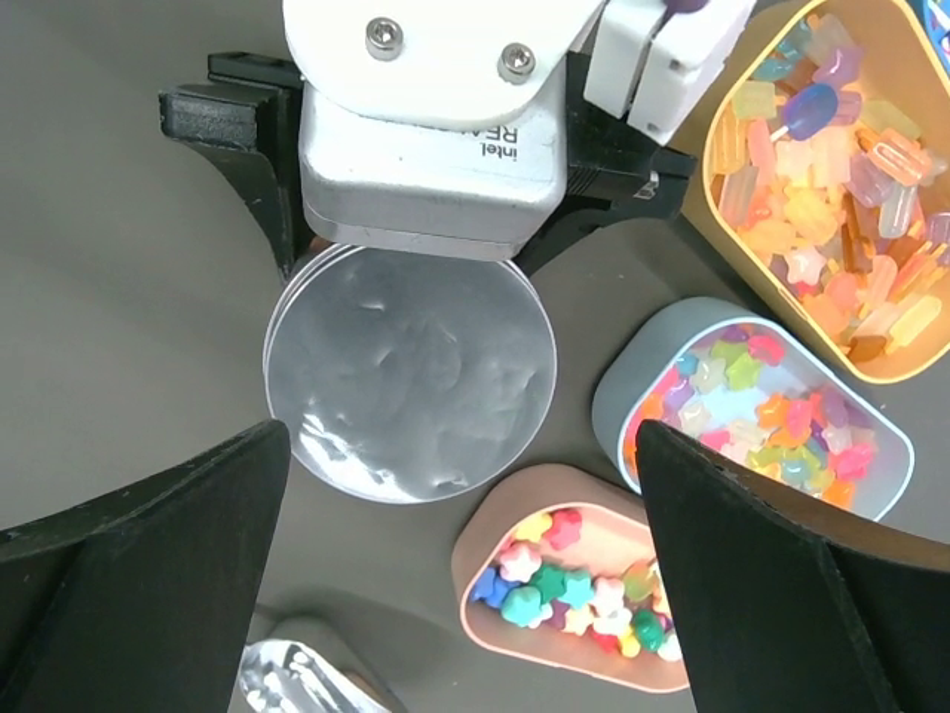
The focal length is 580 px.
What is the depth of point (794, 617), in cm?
7.9
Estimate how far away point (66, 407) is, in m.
0.252
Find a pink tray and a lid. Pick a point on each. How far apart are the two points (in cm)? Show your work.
Pink tray: pixel (615, 535), depth ≈ 34.4 cm
Lid: pixel (410, 364), depth ≈ 16.0 cm
Gap in the image plane ≈ 14.3 cm
Depth gap = 34.4 - 16.0 = 18.4 cm
Total distance = sqrt(gap in the image plane^2 + depth gap^2) = sqrt(14.3^2 + 18.4^2) = 23.3 cm
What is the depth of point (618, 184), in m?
0.100
